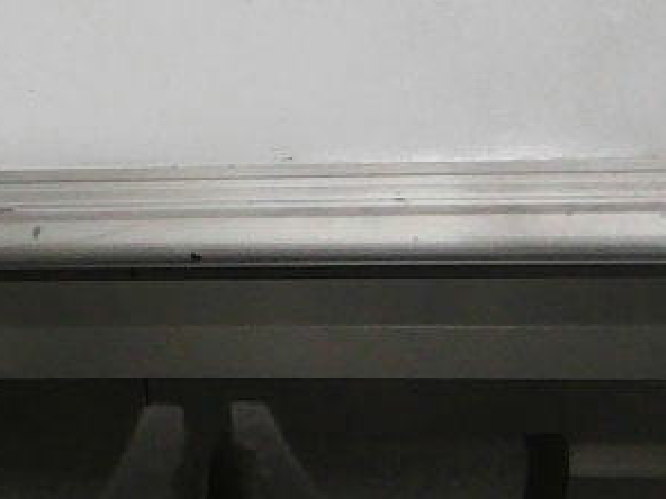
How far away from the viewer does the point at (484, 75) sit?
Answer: 23.6 cm
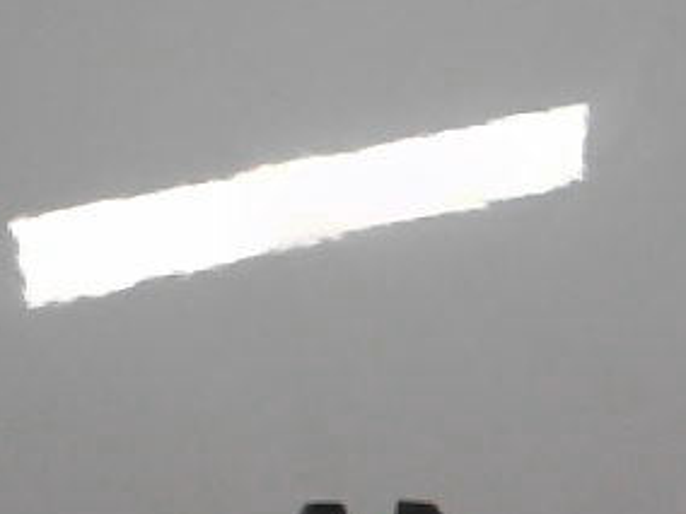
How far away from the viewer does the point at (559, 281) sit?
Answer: 38.1 cm
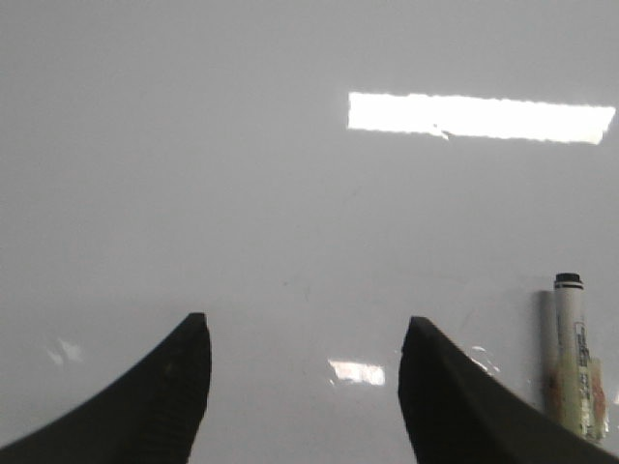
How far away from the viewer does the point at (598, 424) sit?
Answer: 27.1 cm
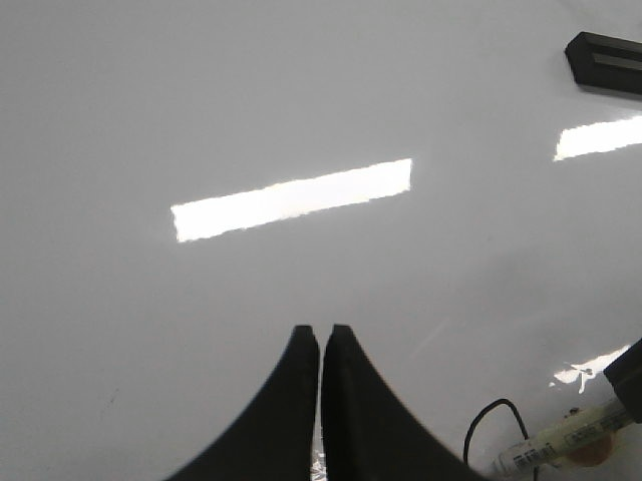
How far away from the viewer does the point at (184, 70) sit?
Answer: 41.8 cm
